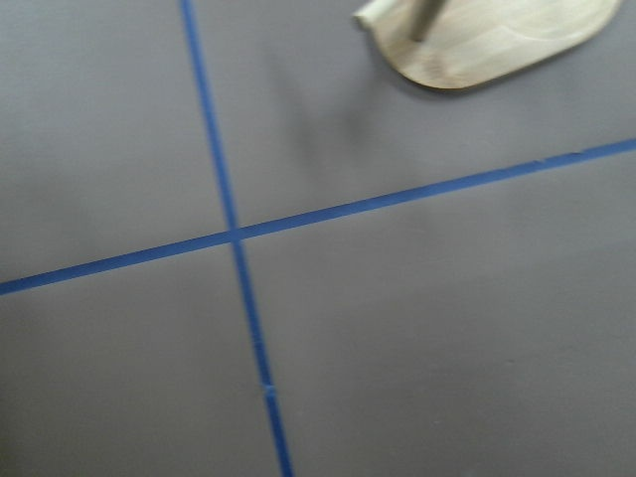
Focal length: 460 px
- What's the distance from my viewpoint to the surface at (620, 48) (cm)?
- 39.3 centimeters
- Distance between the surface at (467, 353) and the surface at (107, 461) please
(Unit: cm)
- 31.9 centimeters
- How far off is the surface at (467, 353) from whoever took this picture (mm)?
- 395 millimeters
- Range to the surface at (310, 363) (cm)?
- 39.3 centimeters
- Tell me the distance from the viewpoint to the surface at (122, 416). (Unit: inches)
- 15.4 inches
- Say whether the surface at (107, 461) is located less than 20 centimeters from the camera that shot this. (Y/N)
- N
